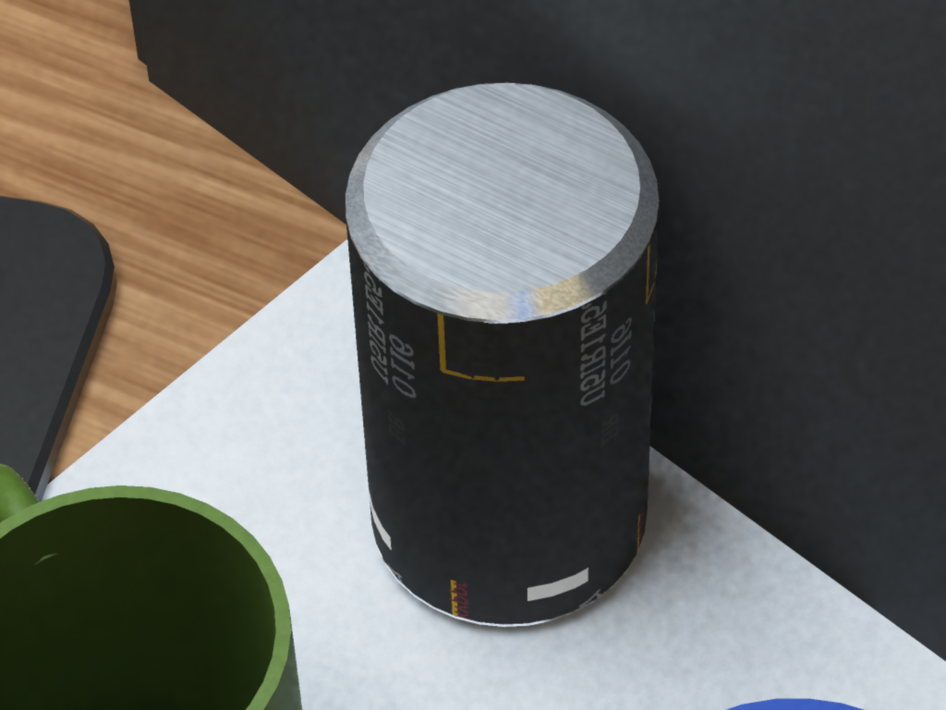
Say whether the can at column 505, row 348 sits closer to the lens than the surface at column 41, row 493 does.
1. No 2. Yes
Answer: 2
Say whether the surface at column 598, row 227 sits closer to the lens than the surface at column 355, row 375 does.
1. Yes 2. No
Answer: 1
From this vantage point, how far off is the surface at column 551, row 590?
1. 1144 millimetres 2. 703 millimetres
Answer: 2
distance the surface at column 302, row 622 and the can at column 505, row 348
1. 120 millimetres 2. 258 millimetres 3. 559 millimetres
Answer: 1
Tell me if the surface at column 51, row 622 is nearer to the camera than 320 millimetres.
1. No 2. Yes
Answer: 1
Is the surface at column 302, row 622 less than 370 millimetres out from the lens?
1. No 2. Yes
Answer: 1
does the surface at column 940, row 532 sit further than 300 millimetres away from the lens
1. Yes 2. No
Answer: 1
